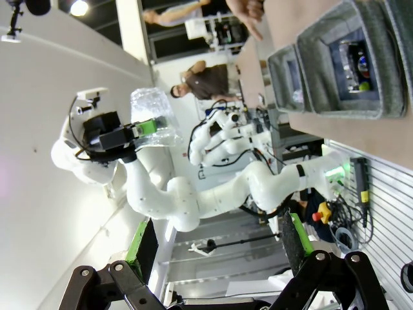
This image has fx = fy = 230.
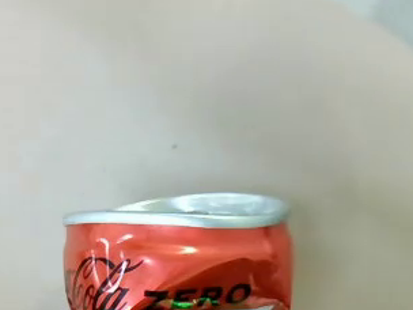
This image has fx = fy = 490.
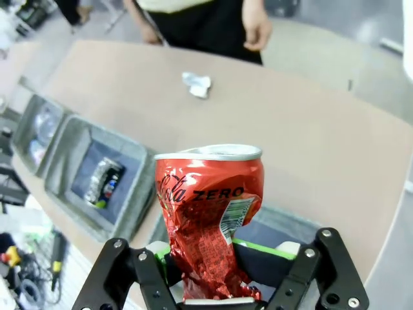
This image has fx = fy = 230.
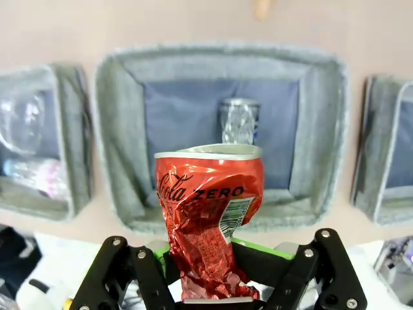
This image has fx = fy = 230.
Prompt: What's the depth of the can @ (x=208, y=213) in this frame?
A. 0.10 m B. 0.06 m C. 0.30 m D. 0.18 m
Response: A. 0.10 m

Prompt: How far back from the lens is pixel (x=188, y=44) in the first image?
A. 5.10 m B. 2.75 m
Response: A. 5.10 m

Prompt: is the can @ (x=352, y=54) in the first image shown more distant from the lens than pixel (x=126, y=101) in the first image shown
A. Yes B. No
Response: B. No

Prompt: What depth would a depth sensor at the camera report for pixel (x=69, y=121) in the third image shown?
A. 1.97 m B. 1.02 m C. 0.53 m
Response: C. 0.53 m

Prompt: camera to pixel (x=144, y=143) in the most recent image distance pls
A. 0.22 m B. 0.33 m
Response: B. 0.33 m

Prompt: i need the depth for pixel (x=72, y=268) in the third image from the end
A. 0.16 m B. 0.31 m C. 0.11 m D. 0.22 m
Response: C. 0.11 m

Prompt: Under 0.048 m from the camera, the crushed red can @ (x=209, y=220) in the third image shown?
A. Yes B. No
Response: B. No

